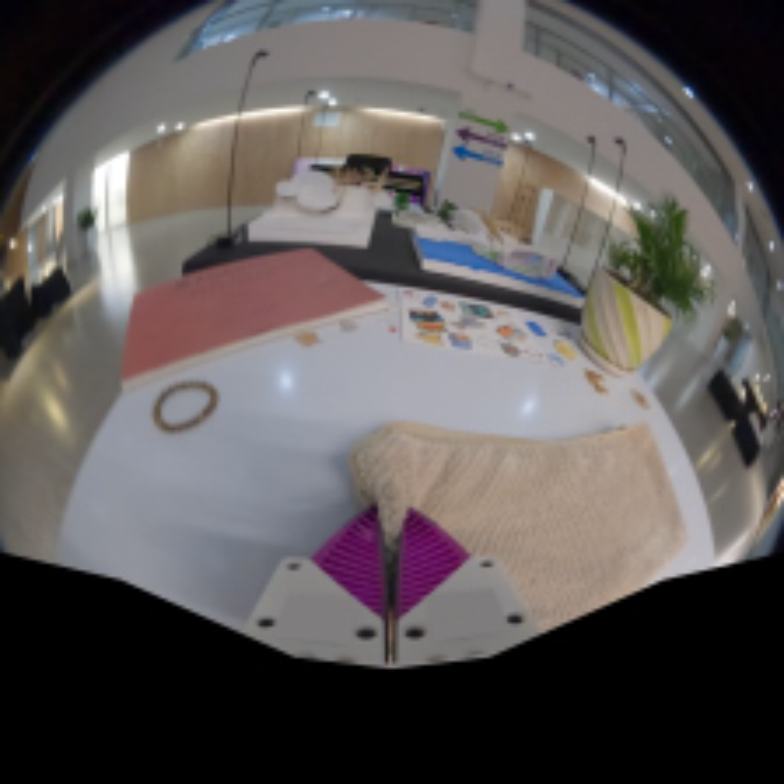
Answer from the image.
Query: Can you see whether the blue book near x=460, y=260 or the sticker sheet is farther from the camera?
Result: My answer is the blue book.
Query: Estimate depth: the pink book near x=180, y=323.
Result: Roughly 32.4 centimetres from the viewpoint.
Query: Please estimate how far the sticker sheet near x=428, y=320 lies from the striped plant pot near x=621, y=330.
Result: That's roughly 31.3 centimetres.
